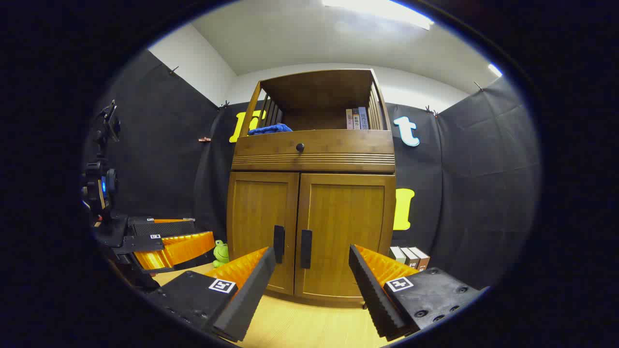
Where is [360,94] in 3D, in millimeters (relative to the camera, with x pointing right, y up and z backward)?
(278, 533, -725)

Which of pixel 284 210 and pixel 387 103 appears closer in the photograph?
pixel 284 210

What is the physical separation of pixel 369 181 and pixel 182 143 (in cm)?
119.5

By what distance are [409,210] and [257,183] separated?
36.08 inches

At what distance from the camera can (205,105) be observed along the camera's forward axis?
3.236 feet

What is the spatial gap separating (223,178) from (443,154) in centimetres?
161.5

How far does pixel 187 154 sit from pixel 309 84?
99.0cm

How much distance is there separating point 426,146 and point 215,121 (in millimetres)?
1734

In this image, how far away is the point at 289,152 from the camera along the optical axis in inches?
19.51

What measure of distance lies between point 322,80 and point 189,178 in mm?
1135

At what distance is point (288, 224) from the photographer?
17.93 inches

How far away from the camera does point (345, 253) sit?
1.306ft

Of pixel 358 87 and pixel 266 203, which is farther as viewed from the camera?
pixel 358 87

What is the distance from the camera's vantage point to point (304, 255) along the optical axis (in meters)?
0.39

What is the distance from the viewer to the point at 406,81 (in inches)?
49.19

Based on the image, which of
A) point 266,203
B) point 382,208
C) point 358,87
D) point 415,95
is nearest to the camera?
point 382,208

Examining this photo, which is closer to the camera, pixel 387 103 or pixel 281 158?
pixel 281 158

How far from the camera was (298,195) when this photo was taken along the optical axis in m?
0.47

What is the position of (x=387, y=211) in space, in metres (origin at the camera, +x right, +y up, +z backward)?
(0.213, -0.107, -0.383)

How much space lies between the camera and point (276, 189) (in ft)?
1.58

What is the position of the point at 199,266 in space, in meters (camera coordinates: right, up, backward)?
(-0.611, -0.557, -0.549)

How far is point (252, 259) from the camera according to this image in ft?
0.37

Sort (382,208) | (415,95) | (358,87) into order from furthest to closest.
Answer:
(415,95), (358,87), (382,208)
